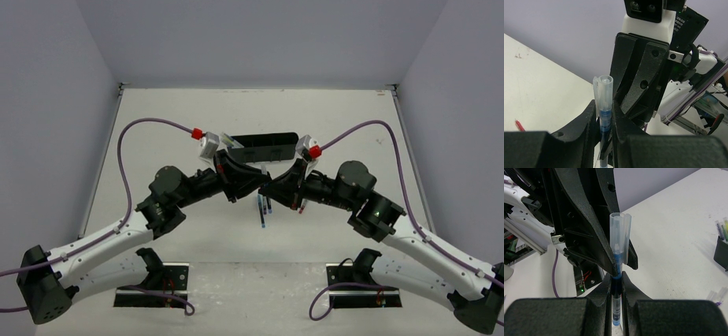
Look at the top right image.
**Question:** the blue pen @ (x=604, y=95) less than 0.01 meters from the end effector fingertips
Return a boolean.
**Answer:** False

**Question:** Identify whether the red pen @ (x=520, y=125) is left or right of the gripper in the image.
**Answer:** left

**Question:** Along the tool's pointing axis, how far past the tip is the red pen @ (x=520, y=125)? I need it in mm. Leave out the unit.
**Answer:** 128

